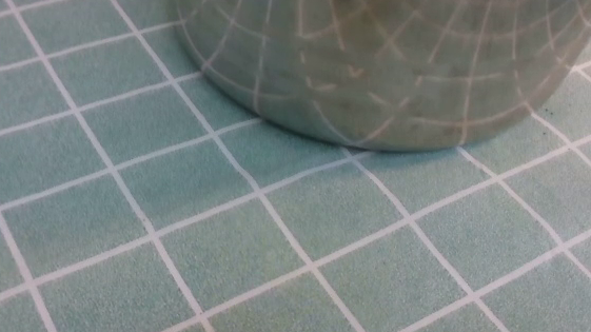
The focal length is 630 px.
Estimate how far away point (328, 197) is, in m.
0.282
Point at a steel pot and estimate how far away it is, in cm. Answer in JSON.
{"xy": [380, 59], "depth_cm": 25.9}
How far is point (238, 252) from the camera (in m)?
0.259
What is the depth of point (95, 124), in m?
0.295
